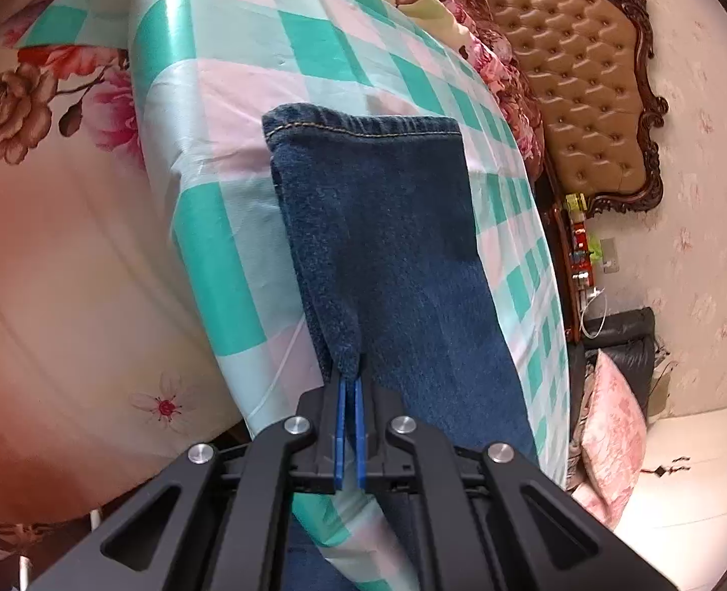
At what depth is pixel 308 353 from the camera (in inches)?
4.59

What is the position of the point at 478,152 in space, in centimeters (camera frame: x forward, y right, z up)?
(29.9, 12.8, 15.6)

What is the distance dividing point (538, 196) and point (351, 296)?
1278mm

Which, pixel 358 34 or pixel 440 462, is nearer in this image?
pixel 440 462

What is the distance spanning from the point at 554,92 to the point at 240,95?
5.022 ft

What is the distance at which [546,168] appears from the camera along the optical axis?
1.171 meters

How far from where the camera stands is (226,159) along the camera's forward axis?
0.095 metres

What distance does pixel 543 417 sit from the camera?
0.379m

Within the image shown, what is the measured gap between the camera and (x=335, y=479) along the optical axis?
0.210ft

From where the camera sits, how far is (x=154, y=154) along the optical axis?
8.5 cm

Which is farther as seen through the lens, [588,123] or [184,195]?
[588,123]

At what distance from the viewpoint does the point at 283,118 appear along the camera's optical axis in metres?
0.106

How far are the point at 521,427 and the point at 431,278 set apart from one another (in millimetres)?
205

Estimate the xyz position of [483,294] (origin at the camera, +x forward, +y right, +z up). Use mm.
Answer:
(223, 91, 1)

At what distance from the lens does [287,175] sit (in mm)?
108

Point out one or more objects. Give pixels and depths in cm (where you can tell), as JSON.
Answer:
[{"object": "tufted brown headboard", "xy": [579, 82], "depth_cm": 88.8}, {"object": "blue denim pants", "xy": [393, 239], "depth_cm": 15.4}, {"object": "floral quilt", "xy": [52, 269]}, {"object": "pink pillow", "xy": [610, 434]}]

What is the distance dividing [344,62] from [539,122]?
1.187 meters

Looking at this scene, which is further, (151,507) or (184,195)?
(184,195)
